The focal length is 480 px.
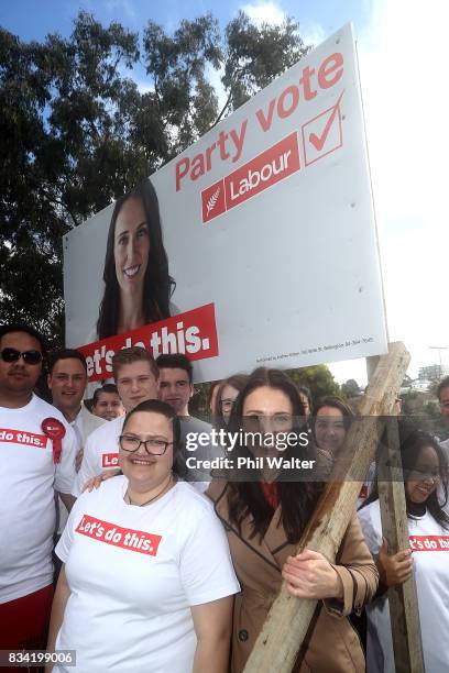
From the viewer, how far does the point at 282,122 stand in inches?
89.4

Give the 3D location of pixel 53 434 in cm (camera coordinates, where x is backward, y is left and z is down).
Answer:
(-238, 84, 49)

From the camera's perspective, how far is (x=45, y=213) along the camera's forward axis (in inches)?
295

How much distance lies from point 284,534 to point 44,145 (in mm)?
7511

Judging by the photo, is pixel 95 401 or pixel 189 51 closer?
pixel 95 401

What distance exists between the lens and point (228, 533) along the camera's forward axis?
5.62 feet

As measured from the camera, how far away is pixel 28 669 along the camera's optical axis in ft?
6.78

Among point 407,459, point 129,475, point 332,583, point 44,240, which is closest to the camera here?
point 332,583

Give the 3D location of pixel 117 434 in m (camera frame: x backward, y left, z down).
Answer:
(-2.48, 0.55, 0.51)

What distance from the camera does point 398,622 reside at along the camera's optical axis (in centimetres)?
175

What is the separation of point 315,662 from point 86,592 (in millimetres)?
769

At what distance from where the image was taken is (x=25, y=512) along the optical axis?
7.22 feet

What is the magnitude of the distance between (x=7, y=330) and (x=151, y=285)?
2.98 feet

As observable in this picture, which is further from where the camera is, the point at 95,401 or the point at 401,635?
the point at 95,401

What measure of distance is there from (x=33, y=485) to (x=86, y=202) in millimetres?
6075

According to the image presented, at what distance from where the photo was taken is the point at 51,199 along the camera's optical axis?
764cm

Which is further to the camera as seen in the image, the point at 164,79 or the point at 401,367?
the point at 164,79

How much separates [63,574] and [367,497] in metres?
1.31

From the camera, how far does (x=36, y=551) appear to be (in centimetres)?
224

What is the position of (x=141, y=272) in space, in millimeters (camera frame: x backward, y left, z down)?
(-3189, 550, -426)

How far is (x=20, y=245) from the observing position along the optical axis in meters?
7.05

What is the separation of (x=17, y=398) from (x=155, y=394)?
0.70 meters

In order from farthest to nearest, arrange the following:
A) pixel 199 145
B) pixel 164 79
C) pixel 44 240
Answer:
1. pixel 164 79
2. pixel 44 240
3. pixel 199 145
